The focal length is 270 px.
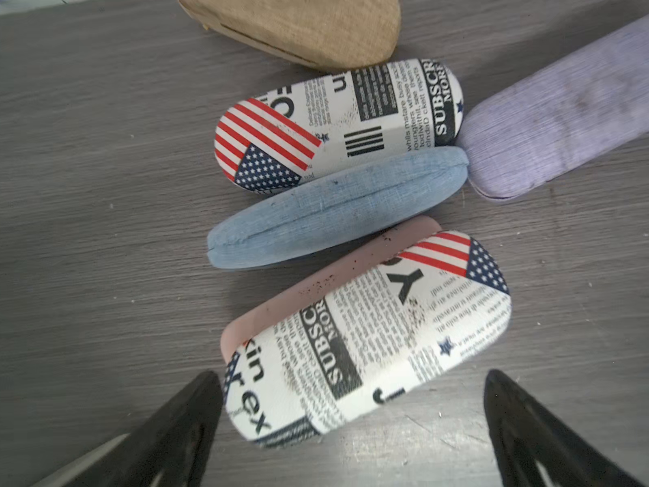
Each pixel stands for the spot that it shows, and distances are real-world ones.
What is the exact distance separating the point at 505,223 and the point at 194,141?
0.238 meters

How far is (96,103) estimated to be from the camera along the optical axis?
22.6 cm

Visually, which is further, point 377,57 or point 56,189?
point 56,189

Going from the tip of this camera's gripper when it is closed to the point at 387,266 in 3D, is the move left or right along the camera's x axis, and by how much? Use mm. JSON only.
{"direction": "right", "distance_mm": 25}

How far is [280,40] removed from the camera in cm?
17.3

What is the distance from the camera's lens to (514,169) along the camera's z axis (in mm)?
151

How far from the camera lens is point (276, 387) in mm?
135

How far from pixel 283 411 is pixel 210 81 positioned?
8.58 inches

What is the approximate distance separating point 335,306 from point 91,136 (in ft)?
0.771

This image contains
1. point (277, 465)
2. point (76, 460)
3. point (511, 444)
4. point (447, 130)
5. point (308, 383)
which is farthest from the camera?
point (76, 460)

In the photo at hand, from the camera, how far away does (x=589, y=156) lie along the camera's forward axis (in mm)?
146

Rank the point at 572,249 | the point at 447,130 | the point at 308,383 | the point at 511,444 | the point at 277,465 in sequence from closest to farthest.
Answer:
the point at 511,444 < the point at 308,383 < the point at 447,130 < the point at 572,249 < the point at 277,465

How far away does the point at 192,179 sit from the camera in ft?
0.708

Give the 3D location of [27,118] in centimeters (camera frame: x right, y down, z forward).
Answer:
(-23.6, -9.4, 23.4)

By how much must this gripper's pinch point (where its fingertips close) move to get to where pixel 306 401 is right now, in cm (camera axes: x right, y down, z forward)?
(-1.6, 2.3, 3.7)

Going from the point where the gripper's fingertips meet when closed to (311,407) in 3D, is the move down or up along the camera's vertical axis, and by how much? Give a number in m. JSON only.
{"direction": "down", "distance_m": 0.026}

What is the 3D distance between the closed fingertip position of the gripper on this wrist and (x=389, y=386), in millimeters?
43

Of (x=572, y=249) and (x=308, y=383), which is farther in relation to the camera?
(x=572, y=249)

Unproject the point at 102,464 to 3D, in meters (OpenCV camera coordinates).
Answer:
(-0.047, 0.044, 0.064)

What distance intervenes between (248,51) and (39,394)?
0.971 feet

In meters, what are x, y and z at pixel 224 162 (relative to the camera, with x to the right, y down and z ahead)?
(-0.060, -0.047, 0.170)

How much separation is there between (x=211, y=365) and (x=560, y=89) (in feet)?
0.930

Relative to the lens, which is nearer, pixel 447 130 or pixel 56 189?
pixel 447 130

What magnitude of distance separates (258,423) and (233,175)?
12.8cm

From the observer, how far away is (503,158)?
0.151m

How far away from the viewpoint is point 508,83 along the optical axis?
183 mm

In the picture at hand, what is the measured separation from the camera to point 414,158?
138mm
